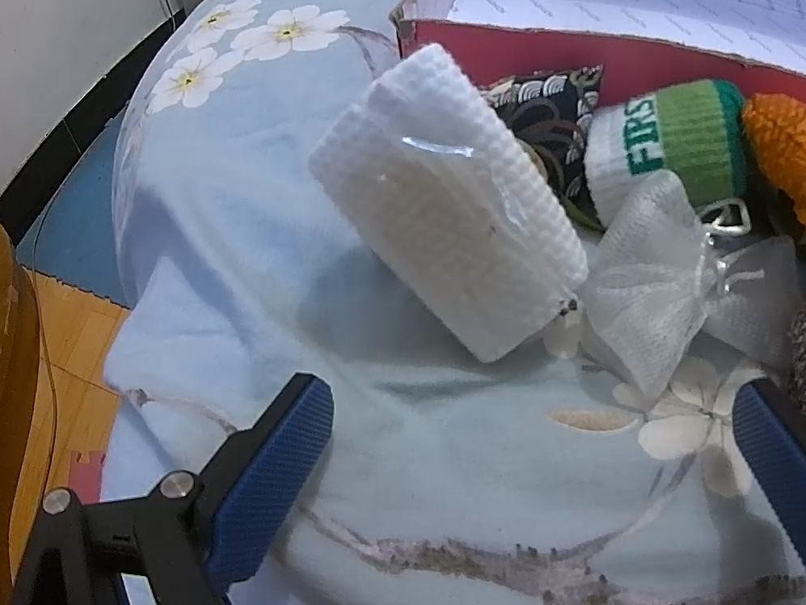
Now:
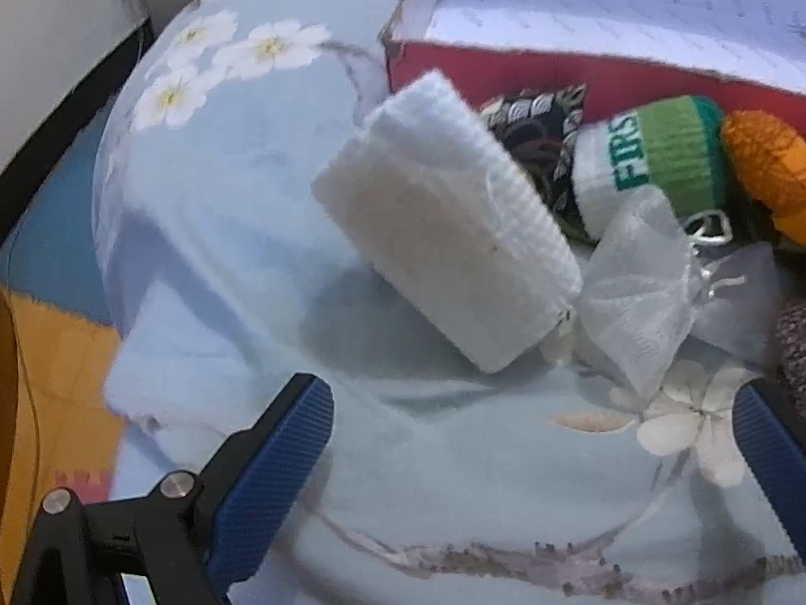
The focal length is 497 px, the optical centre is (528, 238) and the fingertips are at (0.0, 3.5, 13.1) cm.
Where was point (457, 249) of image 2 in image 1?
[455, 231]
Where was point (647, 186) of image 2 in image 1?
[662, 171]
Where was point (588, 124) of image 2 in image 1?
[603, 107]
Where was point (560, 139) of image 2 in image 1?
[573, 121]
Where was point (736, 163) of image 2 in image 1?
[757, 150]
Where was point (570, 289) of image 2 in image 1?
[573, 276]
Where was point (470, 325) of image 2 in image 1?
[468, 311]
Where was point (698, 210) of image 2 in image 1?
[716, 199]
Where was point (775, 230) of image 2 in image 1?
[798, 223]
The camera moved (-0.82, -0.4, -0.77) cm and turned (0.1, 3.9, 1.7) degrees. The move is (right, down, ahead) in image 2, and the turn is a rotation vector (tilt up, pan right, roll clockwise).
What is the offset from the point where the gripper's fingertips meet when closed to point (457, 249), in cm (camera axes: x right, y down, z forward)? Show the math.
Match in image 1: (455, 231)
Lens distortion: small
Without the rotation = (455, 231) rotated by (-0.1, -3.9, -1.7) degrees = (420, 234)
Disparity in x = 420 - 457 = -37 px
Pixels from centre = 420 - 528 = -108 px
Depth = (focal length × move right - pixels from centre × move ahead) / disparity = (497 × (-0.82) - (-108) × (-0.77)) / (-37) = (-407.54 - 83.16) / (-37) = -490.7 / (-37) = 13.3 cm
Right of the camera = (x - centre x) × depth / focal length = (457 - 528) × 13.3 / 497 = -1.9 cm
Down from the camera = (y - centre y) × depth / focal length = (249 - 238) × 13.3 / 497 = 0.3 cm
Offset = (right, down, depth) - fingertips = (-1.9, 0.3, 13.3) - (0.0, 3.5, 13.1) = (-1.9, -3.2, 0.2) cm
Would closing now pinch that exact spot? no
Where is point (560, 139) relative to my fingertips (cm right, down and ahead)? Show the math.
Match in image 1: (573, 121)
Lens distortion: small
Without the rotation = (573, 121) rotated by (-0.1, -3.9, -1.7) degrees = (536, 122)
Disparity in x = 536 - 560 = -24 px
Pixels from centre = 536 - 528 = 8 px
Depth = (focal length × move right - pixels from centre × move ahead) / disparity = (497 × (-0.82) - 8 × (-0.77)) / (-24) = (-407.54 - (-6.16)) / (-24) = -401.38 / (-24) = 16.7 cm
Right of the camera = (x - centre x) × depth / focal length = (560 - 528) × 16.7 / 497 = 1.1 cm
Down from the camera = (y - centre y) × depth / focal length = (139 - 238) × 16.7 / 497 = -3.3 cm
Offset = (right, down, depth) - fingertips = (1.1, -3.3, 16.7) - (0.0, 3.5, 13.1) = (1.1, -6.8, 3.6) cm
Would closing now pinch that exact spot? no
